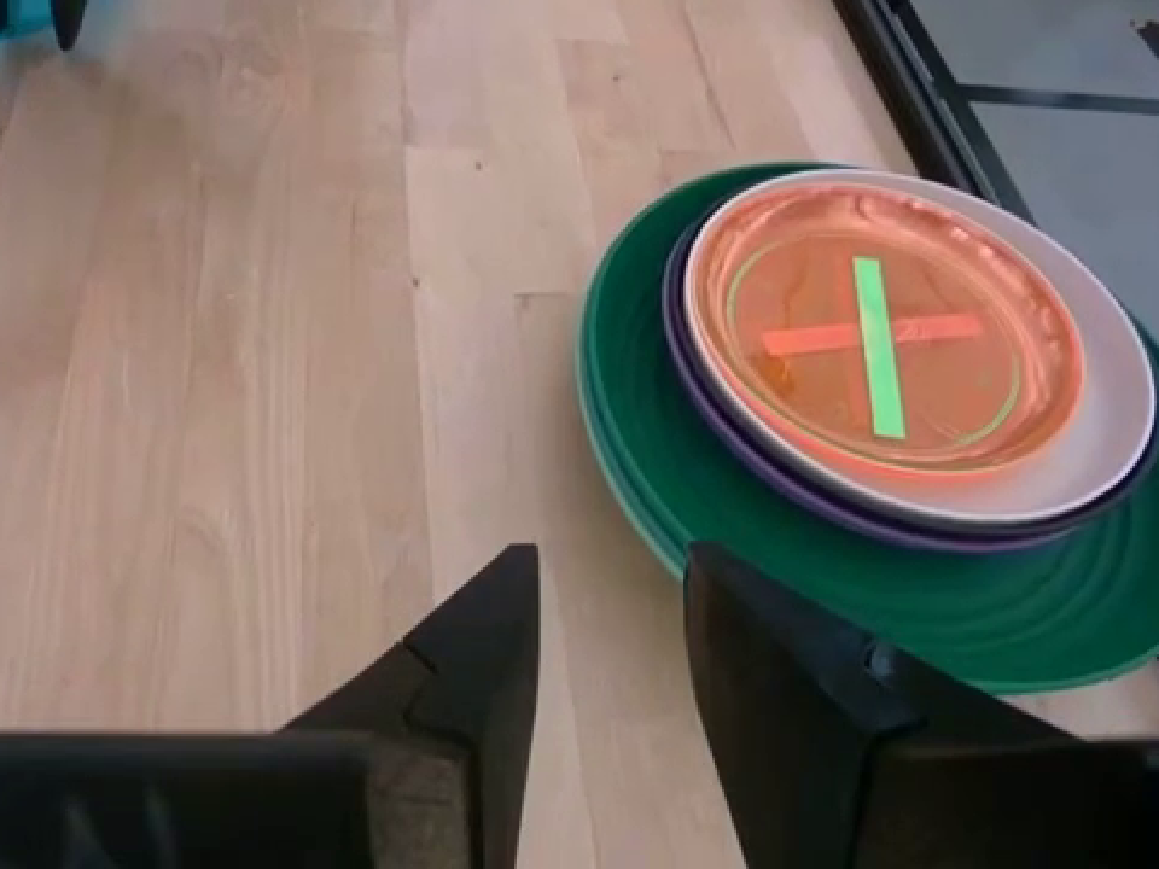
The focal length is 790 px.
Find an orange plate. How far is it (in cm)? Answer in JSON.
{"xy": [981, 339], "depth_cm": 32.6}
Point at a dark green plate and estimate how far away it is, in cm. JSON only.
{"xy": [1041, 619], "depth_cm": 26.9}
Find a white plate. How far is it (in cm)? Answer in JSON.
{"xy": [1090, 457], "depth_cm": 28.2}
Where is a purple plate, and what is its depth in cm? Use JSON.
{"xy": [993, 539], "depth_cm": 26.5}
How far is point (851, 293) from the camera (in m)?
0.338
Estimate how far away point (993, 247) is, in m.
0.343
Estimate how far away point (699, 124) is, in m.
0.461
